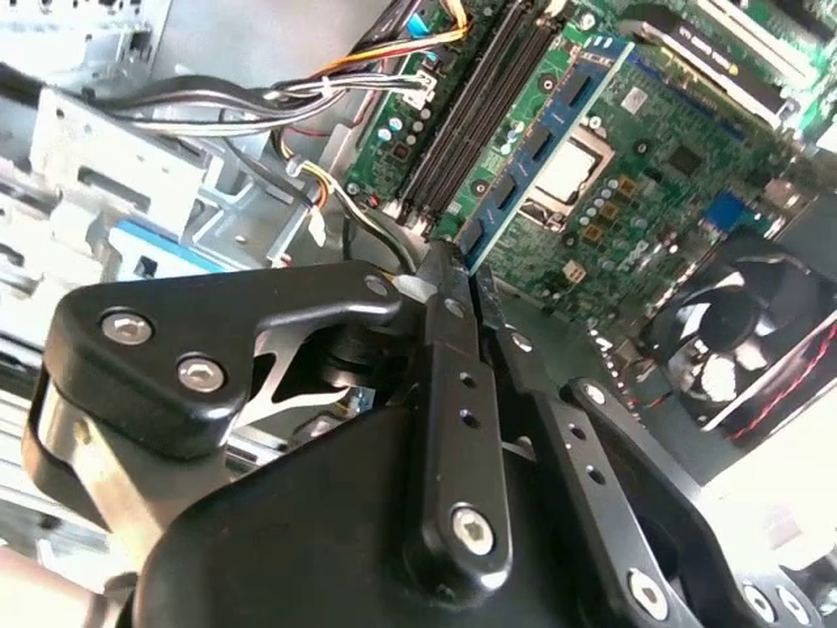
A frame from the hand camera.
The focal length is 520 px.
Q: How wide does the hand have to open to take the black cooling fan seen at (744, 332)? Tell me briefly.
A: 9.2 cm, roughly.
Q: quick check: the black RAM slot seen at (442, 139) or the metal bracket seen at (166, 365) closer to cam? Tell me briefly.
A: Going with the metal bracket.
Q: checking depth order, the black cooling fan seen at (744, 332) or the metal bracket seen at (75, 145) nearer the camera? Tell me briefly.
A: The metal bracket is in front.
